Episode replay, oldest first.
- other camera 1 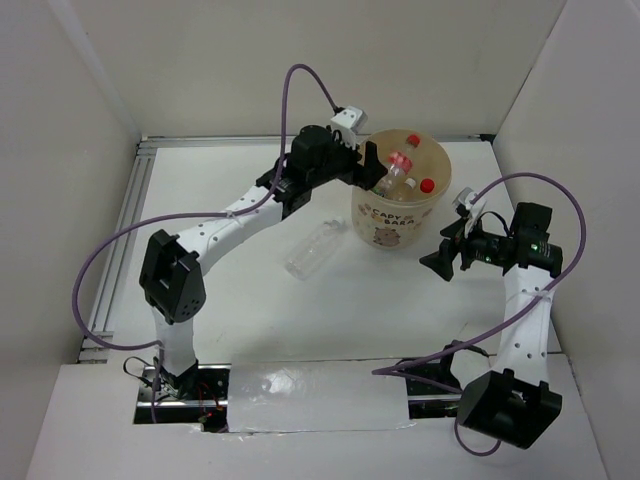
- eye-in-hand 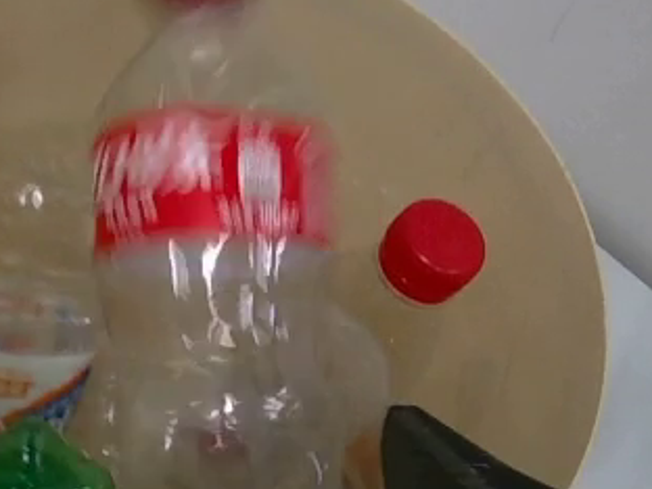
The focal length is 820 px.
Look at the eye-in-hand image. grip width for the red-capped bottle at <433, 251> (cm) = 3.5
